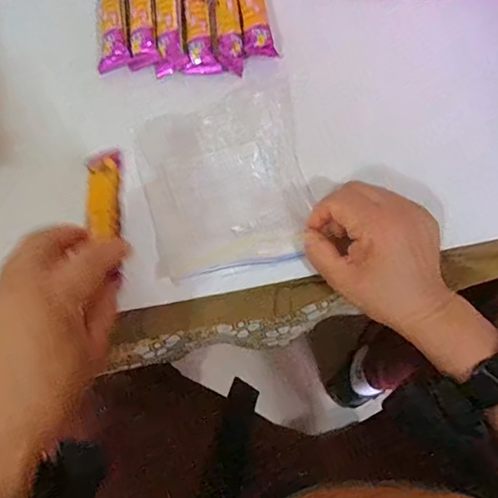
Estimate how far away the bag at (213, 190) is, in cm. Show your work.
Opposite edges: (244, 82), (280, 262)
Physical span ≈ 15.3 cm
Span in the image = sqrt((280 - 244)^2 + (262 - 82)^2) = 184 px
Focal length ≈ 480 px
Depth = focal length * physical span / span in the image = 480 * 15.3 / 184 = 39.9 cm
